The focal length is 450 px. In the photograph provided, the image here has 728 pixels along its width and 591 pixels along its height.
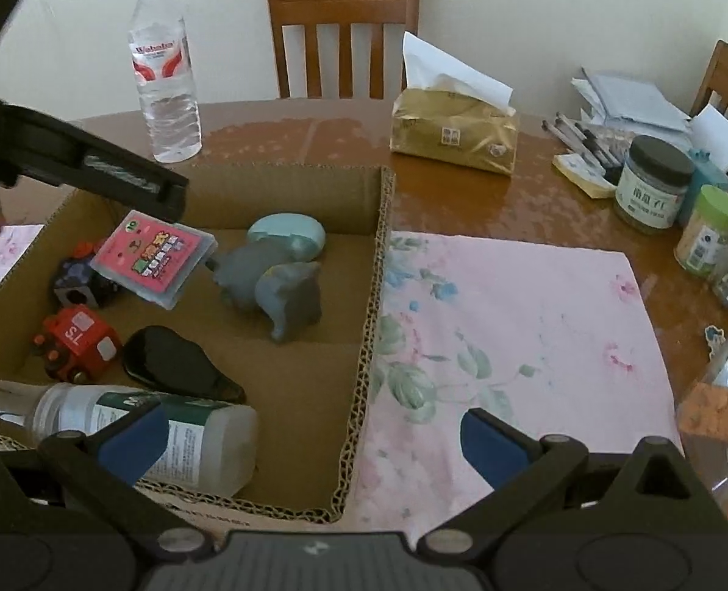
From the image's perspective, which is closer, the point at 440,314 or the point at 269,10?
the point at 440,314

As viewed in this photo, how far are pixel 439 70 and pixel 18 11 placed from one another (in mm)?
1461

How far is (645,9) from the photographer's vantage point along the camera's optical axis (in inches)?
35.77

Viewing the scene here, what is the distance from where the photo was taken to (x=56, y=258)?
0.290m

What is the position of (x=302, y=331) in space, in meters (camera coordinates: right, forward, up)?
(-0.038, 0.282, -0.022)

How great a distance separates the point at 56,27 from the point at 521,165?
4.660 feet

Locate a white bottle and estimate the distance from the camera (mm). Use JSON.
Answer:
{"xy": [188, 446], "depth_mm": 165}

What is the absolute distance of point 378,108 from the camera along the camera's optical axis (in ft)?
1.841

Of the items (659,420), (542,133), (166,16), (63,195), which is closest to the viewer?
(659,420)

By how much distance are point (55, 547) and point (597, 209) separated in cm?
48.1

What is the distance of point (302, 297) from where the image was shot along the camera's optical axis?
0.260 metres

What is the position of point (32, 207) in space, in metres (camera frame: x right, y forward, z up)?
(-0.387, 0.425, 0.108)

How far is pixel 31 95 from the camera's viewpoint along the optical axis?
1.156 metres

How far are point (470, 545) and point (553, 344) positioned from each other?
26.8 cm

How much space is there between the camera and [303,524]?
145mm

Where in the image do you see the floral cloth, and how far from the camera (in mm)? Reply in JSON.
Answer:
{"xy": [515, 325], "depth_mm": 308}

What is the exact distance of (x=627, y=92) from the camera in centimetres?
95.2

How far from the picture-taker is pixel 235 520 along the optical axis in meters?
0.154

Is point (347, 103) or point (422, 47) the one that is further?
point (347, 103)
